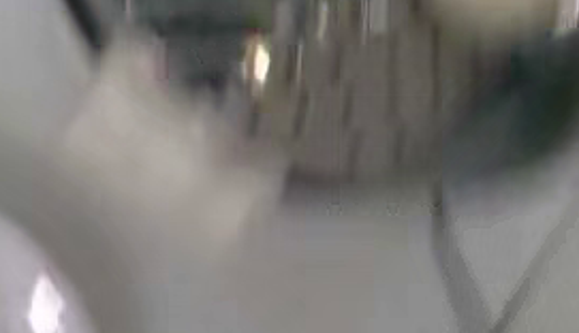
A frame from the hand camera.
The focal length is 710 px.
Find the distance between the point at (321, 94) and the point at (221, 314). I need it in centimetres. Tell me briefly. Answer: Estimated: 20.2 cm.
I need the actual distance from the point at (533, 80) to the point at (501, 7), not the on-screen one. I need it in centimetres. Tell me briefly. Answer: My estimate is 3.7 cm.
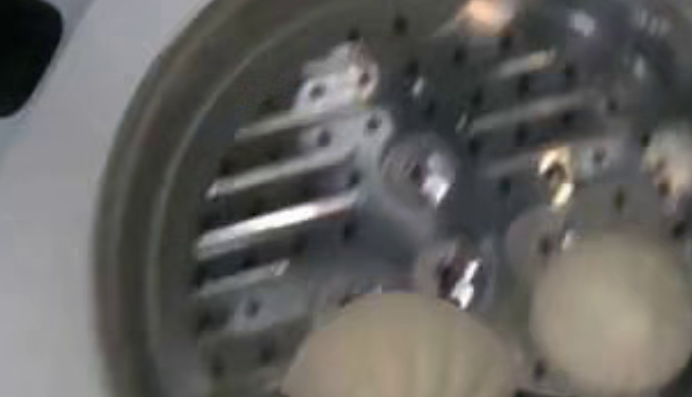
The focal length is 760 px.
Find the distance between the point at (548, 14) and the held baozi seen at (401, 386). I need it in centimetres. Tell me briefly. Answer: Estimated: 21.9 cm.
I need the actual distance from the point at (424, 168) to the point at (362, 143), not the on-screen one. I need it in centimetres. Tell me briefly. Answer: My estimate is 3.3 cm.
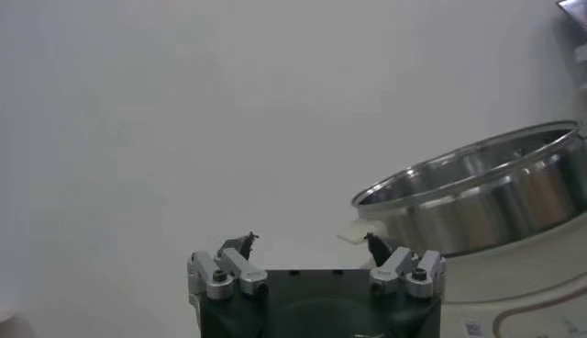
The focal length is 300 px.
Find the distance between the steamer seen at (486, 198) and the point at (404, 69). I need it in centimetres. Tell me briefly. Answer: Estimated: 54.6 cm.
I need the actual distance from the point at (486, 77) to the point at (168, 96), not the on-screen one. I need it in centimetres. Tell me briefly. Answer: My estimate is 79.3 cm.
